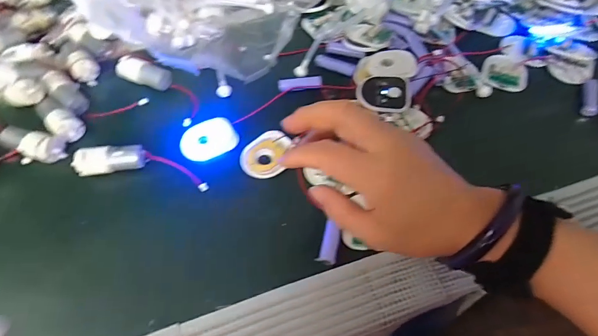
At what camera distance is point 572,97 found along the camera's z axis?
43.5 cm

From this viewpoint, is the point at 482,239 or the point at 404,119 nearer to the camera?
the point at 482,239

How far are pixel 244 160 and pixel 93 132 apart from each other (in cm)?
19.6

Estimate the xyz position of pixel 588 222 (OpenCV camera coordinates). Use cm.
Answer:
(26.5, 5.0, 34.0)

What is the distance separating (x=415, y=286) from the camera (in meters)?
0.318

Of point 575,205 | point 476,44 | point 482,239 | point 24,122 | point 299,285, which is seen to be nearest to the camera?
point 482,239

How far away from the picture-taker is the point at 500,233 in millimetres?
224

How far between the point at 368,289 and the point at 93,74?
40.0 centimetres

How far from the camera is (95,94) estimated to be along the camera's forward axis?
0.457 m

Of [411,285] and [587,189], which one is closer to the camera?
[411,285]

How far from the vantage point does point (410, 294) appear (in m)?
0.315

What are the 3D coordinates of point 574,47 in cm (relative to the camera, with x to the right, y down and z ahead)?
(33.7, -14.8, 45.5)

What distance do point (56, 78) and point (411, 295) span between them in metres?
0.452

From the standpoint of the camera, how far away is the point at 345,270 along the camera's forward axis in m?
0.321

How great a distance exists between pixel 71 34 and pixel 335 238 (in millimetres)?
429

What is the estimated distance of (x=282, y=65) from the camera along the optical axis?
1.570ft

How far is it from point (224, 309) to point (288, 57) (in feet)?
1.042

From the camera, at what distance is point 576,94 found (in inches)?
17.05

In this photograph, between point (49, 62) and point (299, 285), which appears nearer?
point (299, 285)

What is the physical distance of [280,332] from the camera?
30.4 cm

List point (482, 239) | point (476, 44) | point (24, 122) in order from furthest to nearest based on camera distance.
point (476, 44) → point (24, 122) → point (482, 239)

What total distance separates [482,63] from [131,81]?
43.7 cm

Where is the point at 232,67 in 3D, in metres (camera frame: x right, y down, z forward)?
(-0.081, -0.123, 0.455)
